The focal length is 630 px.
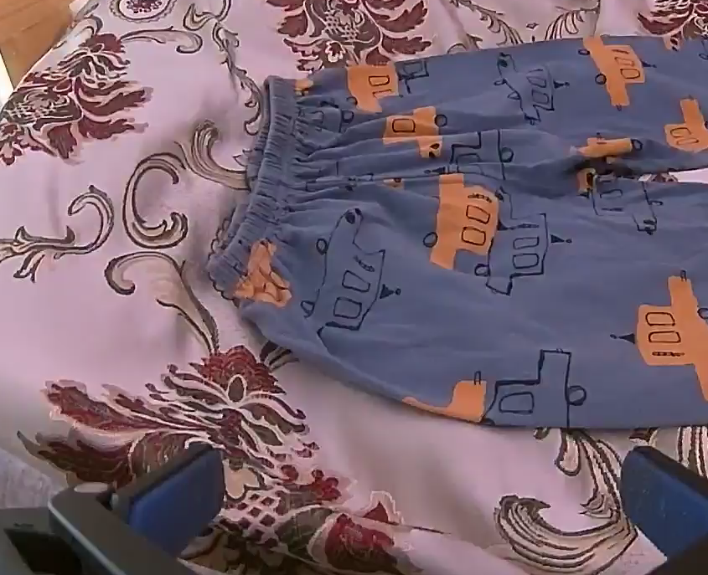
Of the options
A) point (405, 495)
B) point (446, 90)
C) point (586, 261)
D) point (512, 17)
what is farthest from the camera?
point (512, 17)

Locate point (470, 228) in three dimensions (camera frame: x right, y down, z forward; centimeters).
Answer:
(7.0, -3.6, 37.1)

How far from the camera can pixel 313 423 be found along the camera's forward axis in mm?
287

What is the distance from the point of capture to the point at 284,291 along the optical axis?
1.095 ft

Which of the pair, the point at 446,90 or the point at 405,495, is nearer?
the point at 405,495

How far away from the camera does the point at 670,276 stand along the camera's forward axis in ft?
1.049

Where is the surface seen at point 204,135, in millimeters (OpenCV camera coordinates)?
(-103, -103, 407)

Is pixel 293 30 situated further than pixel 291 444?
Yes

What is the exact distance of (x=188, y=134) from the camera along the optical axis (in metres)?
0.397

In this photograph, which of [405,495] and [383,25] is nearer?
[405,495]

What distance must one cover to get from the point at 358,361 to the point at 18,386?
159 mm

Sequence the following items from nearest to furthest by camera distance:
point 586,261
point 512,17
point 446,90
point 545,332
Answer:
1. point 545,332
2. point 586,261
3. point 446,90
4. point 512,17

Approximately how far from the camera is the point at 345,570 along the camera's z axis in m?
0.196

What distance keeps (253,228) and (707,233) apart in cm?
27.7

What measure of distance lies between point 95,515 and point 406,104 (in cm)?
43.9

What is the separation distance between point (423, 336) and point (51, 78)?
0.346 m

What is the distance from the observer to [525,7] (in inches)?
23.31

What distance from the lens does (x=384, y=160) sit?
41.6 centimetres

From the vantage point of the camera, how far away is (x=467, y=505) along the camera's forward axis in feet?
0.769

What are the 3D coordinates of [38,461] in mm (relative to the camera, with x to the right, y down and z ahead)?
(-124, 66, 213)

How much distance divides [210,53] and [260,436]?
0.325 meters

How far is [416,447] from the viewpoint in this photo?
0.264 meters

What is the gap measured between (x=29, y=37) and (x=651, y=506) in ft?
2.135
